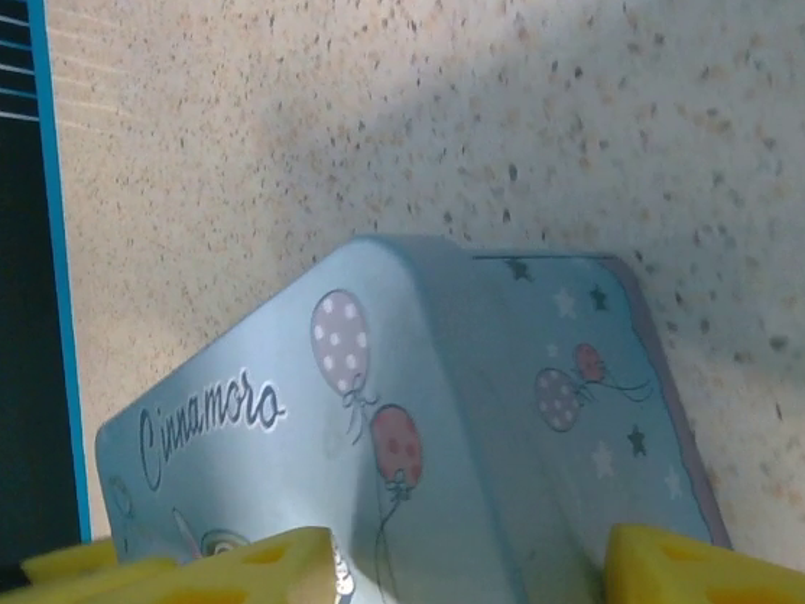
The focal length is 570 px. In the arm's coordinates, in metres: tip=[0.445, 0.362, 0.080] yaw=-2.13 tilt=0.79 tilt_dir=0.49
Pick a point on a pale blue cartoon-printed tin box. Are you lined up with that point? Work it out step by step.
Pale blue cartoon-printed tin box: pixel (437, 402)
Where the gripper would land, going straight down: (468, 554)
Offset right in the image ≈ 0.003 m
Offset up in the image ≈ 0.028 m
Image right, in the arm's axes = (cos(yaw), sin(yaw)) = (cos(-2.13), sin(-2.13)) = (-0.531, -0.848)
Image up, in the arm's axes = (-sin(yaw), cos(yaw)) = (0.848, -0.531)
Move = offset right × image right + offset up × image up = 0.003 × (-0.531, -0.848) + 0.028 × (0.848, -0.531) = (0.022, -0.017) m
Goal = tip + move = (0.445, 0.362) + (0.022, -0.017) = (0.467, 0.345) m
Distance to move = √(0.022² + (-0.017)²) = 0.028 m
Lined up (within 0.02 m)? 0.028 ≥ 0.02, so no
